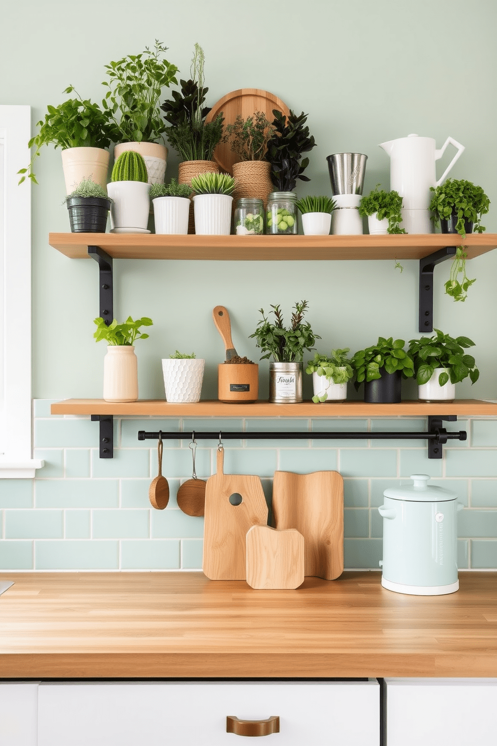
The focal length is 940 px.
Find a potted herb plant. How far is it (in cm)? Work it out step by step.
Pixel: (141, 106)
Opposite edges: (138, 55), (150, 182)
Size in the image = sqrt((150 - 138)^2 + (182 - 55)^2) = 128 px
Actual size: about 28.8 cm
Depth = focal length * actual size / size in the image = 940 * 28.8 / 128 = 211.5 cm
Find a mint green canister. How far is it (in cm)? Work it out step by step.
Pixel: (420, 539)
Opposite edges: (418, 474), (421, 594)
Size in the image = sqrt((421 - 418)^2 + (594 - 474)^2) = 120 px
Actual size: about 26.2 cm
Depth = focal length * actual size / size in the image = 940 * 26.2 / 120 = 205.2 cm
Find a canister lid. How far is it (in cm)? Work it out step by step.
Pixel: (420, 491)
Opposite edges: (385, 489), (455, 493)
Size in the image = sqrt((455 - 385)^2 + (493 - 489)^2) = 70 px
Actual size: about 15.4 cm
Depth = focal length * actual size / size in the image = 940 * 15.4 / 70 = 206.8 cm
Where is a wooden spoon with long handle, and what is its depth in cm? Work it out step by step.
Pixel: (160, 483)
Opposite edges: (159, 510), (160, 434)
Size in the image = sqrt((160 - 159)^2 + (510 - 434)^2) = 76 px
Actual size: about 17.3 cm
Depth = focal length * actual size / size in the image = 940 * 17.3 / 76 = 214.0 cm
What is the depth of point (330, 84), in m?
2.205
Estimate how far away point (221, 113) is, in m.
2.182
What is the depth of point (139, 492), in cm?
220.9
